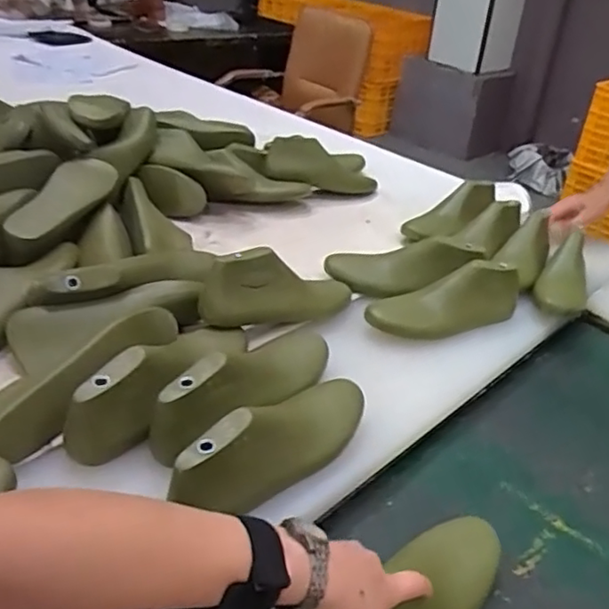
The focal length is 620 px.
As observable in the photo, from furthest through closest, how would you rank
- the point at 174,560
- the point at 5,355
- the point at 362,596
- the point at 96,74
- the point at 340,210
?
the point at 96,74
the point at 340,210
the point at 5,355
the point at 362,596
the point at 174,560

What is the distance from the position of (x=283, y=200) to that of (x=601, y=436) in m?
0.68

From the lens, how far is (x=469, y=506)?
26.07 inches

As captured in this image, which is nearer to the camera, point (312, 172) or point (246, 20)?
point (312, 172)

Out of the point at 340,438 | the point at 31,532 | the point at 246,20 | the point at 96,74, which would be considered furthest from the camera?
the point at 246,20

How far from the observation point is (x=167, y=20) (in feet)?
8.11

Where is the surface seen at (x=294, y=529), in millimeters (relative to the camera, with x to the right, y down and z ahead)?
(-6, 150, 413)

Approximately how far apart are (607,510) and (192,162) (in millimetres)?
823

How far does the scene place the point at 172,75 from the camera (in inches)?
75.17

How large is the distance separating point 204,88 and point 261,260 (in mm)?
1273

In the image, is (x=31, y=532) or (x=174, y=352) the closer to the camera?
(x=31, y=532)

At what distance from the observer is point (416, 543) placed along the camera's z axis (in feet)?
1.90

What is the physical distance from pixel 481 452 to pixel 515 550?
5.43 inches

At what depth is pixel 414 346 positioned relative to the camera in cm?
84.5

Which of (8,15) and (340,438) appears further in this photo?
(8,15)

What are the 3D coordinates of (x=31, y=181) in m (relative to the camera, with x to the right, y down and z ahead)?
(-0.388, -0.175, 0.921)

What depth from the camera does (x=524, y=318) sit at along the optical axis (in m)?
0.91

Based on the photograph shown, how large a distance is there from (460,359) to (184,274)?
1.249 ft

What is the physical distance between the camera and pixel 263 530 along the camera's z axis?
39.9cm

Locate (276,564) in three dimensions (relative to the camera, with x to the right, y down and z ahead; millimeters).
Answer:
(-16, 157, 375)

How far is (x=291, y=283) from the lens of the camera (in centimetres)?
83.6

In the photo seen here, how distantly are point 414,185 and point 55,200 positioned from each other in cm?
92.1

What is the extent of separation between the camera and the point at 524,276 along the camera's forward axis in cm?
98.5
